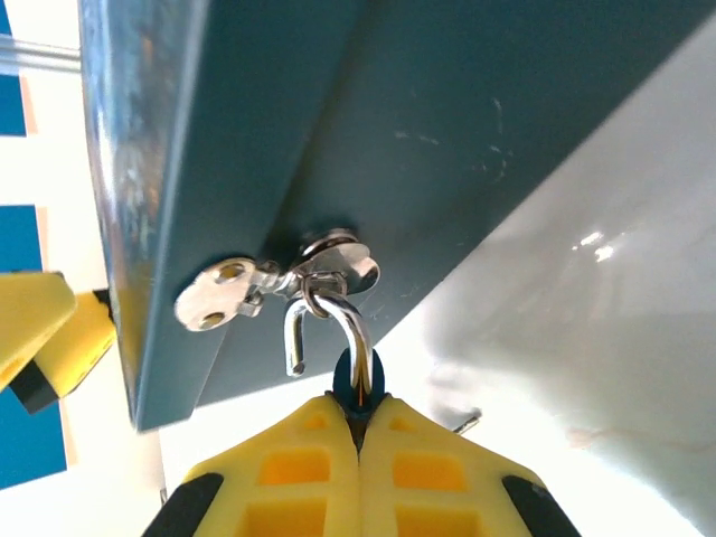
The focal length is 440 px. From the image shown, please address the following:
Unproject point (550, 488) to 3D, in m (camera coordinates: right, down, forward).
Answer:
(0.045, 0.051, 0.100)

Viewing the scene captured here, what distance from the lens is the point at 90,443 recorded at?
68.5 centimetres

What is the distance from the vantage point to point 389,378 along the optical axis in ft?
0.49

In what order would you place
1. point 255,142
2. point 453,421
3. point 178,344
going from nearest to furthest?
point 255,142, point 178,344, point 453,421

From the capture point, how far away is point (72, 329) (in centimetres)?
24.0

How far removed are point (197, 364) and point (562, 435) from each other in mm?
87

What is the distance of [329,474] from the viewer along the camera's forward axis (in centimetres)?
6.7

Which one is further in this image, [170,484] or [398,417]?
[170,484]

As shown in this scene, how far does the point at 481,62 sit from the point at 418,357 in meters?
0.10

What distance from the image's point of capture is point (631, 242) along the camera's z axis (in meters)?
0.08

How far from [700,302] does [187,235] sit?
3.29 inches

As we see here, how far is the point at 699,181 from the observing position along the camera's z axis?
71 mm

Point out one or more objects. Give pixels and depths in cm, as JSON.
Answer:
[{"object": "padlock", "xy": [361, 383], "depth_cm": 8.9}, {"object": "key", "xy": [468, 422], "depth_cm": 12.0}, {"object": "silver hasp", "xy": [335, 255], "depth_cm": 8.4}, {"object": "starry-night box", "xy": [448, 123], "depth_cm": 6.3}]

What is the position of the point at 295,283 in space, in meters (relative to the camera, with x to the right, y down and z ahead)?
(-0.012, 0.003, 0.088)

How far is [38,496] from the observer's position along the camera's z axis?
25.45 inches

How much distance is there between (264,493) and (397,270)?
60mm

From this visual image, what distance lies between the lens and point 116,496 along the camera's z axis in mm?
698
